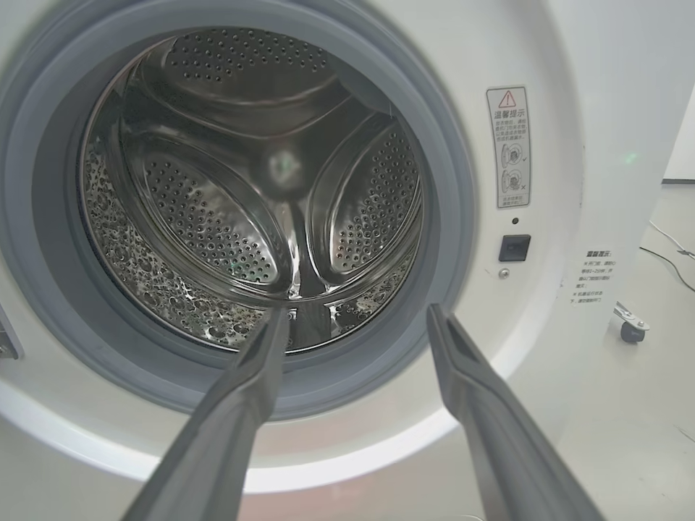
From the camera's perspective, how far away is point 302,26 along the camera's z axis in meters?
0.21

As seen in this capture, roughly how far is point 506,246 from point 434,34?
0.14 metres

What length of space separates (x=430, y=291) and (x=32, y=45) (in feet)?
0.93

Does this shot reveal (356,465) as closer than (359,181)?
Yes

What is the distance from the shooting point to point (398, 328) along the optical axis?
10.72 inches

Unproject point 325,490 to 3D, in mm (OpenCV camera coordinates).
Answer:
(-22, 234, 343)

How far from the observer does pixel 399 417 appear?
29.7cm

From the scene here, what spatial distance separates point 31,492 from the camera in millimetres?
298

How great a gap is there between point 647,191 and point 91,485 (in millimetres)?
497

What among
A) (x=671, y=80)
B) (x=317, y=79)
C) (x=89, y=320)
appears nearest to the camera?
(x=671, y=80)

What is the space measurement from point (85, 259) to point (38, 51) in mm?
158

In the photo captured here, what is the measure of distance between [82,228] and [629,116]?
0.40 metres

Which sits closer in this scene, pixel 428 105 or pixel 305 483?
pixel 428 105

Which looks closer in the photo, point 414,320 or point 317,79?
point 414,320

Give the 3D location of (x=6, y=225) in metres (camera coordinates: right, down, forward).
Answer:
(-0.227, -0.024, 0.228)

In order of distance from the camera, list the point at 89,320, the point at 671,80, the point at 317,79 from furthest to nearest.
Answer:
the point at 317,79 > the point at 89,320 > the point at 671,80

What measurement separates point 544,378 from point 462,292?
11.3cm

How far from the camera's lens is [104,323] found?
0.28 m

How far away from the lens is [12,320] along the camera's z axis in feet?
0.84

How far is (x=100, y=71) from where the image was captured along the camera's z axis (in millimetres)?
217

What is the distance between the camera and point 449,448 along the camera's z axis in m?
0.32

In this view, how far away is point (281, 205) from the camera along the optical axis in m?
0.61

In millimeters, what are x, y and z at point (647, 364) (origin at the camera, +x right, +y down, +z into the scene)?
(770, 266, 854)
